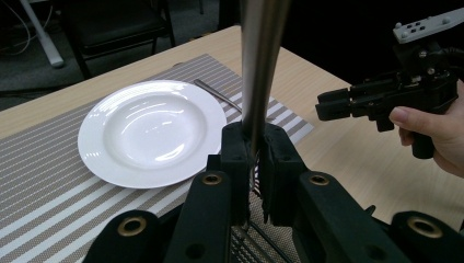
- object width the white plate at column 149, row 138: 20.4 cm
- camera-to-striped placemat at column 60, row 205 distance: 29.8 cm
